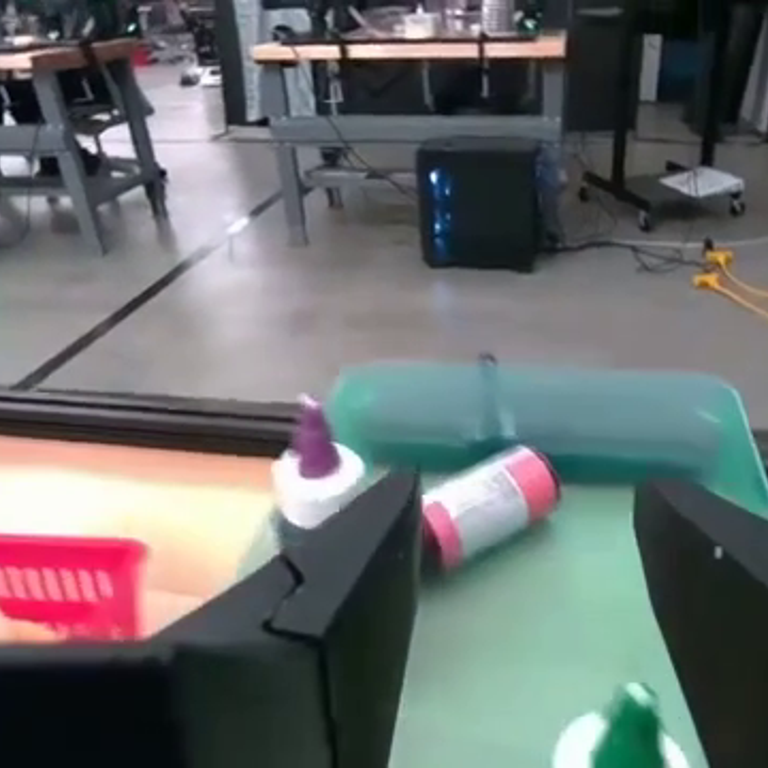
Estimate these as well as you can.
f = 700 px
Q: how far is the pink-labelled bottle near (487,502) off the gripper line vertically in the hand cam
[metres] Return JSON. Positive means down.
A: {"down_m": 0.105}
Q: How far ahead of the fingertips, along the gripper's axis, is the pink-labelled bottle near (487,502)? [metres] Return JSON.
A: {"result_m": 0.176}
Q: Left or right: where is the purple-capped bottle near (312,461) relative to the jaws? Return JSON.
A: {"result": "left"}
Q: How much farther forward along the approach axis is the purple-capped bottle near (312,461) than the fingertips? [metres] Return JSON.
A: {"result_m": 0.102}
